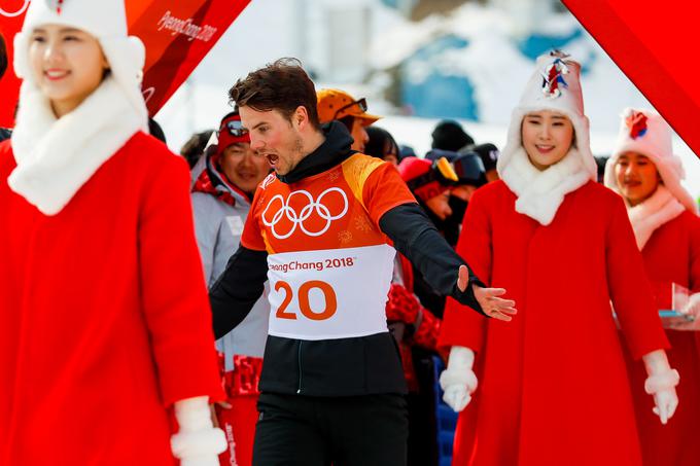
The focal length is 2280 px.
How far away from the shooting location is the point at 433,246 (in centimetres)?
706

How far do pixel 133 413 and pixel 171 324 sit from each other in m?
0.25

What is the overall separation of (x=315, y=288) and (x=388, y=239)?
1.12ft

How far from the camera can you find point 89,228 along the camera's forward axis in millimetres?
5793

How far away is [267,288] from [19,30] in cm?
201

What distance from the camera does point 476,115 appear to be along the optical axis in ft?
81.0

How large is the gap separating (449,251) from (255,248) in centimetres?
145

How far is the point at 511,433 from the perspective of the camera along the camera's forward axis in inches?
351

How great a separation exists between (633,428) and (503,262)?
0.82m

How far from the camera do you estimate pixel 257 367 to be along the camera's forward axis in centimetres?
996

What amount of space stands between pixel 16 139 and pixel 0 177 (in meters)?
0.12

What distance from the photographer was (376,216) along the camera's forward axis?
296 inches

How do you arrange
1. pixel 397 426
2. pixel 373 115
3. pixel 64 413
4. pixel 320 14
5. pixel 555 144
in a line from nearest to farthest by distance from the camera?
pixel 64 413, pixel 397 426, pixel 555 144, pixel 373 115, pixel 320 14

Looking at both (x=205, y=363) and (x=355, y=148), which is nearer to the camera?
(x=205, y=363)

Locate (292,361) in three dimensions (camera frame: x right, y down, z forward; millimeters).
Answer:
(-192, 433, 7681)

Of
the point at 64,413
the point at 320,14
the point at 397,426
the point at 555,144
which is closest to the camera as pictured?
the point at 64,413

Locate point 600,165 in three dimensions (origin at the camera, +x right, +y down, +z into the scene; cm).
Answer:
(162, -44, 1475)

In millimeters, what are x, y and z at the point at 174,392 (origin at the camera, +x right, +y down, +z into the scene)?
(-445, 405, 5789)

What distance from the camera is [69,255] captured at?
5.76 m

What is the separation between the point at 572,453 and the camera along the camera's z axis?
8.75 m

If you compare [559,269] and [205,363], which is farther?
[559,269]

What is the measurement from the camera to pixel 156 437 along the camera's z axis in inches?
228
